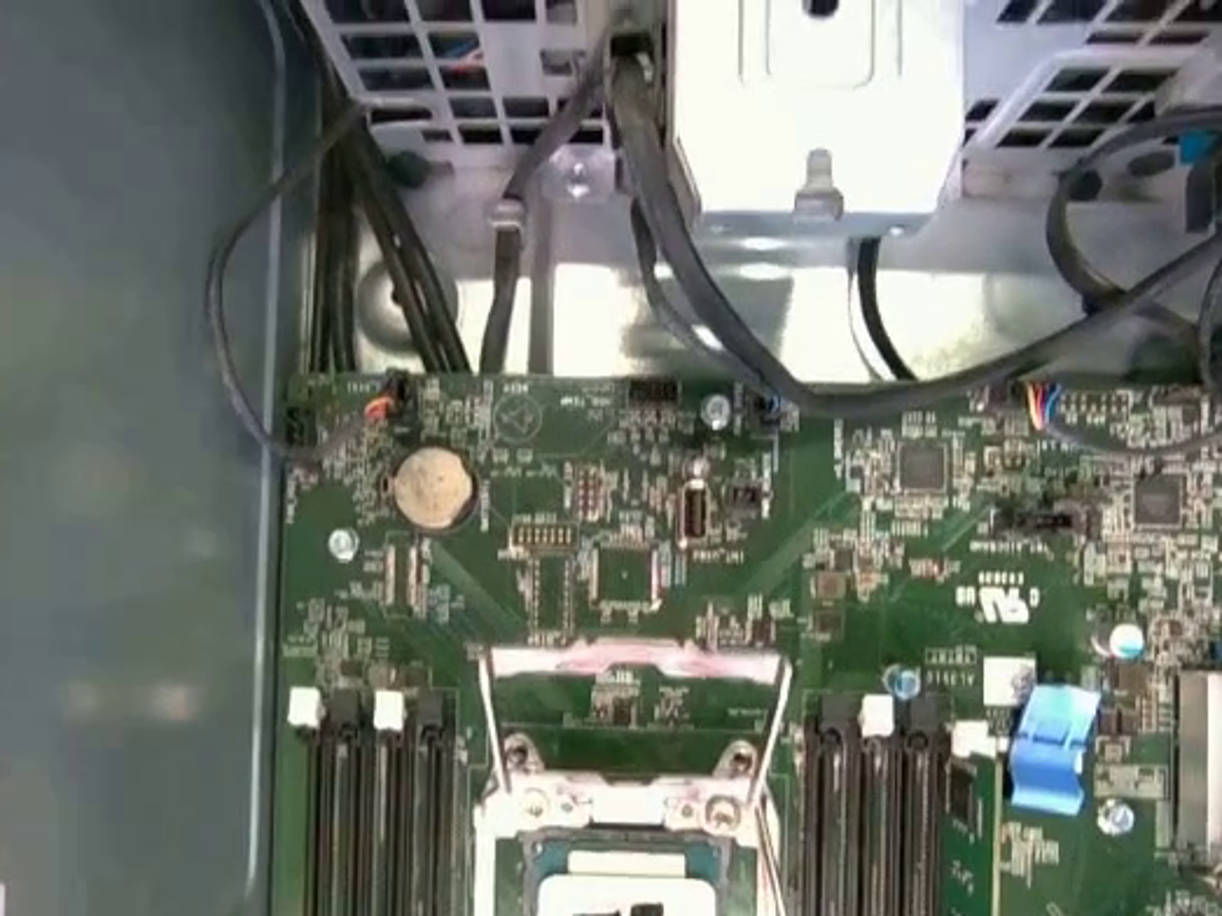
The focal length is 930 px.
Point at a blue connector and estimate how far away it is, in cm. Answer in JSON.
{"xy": [1057, 723], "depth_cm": 22.3}
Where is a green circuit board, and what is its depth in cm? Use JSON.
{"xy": [522, 515], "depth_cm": 23.6}
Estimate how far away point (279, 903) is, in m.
0.235
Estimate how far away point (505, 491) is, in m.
0.237
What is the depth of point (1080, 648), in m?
0.229
